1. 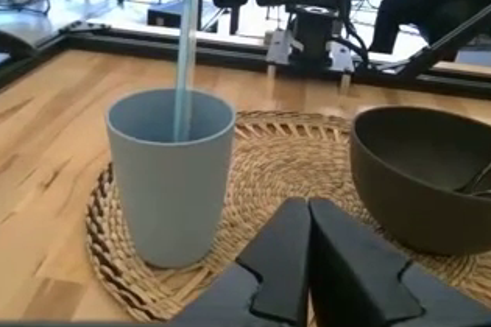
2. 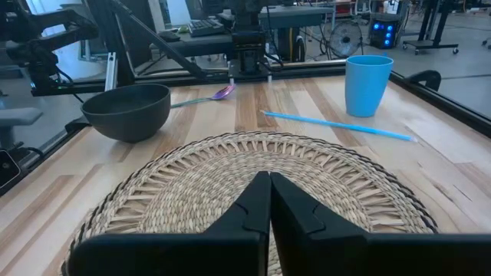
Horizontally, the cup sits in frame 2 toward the right.
